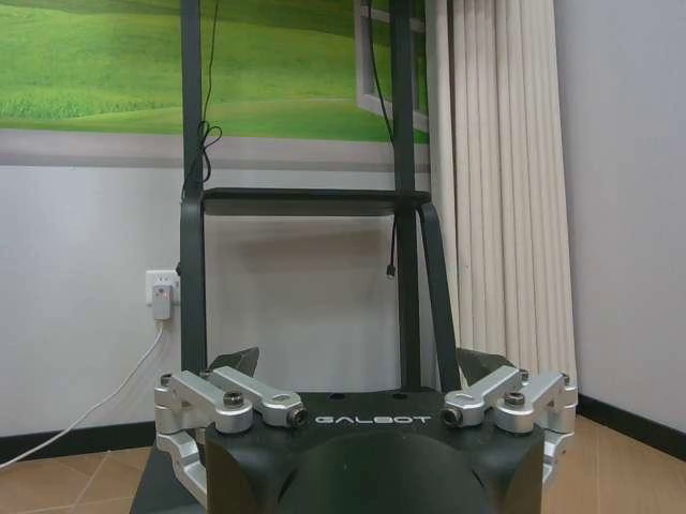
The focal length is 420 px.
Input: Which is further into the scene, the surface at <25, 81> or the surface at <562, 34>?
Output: The surface at <562, 34>, it's more distant.
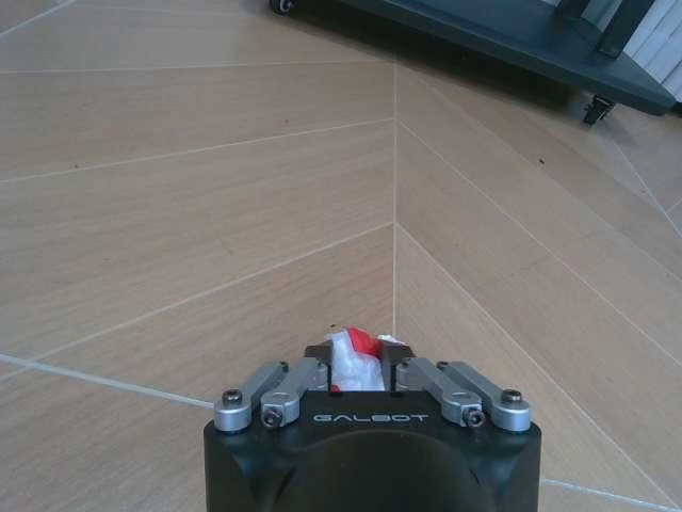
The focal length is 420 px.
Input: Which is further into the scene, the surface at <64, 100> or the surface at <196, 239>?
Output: The surface at <64, 100>, it's more distant.
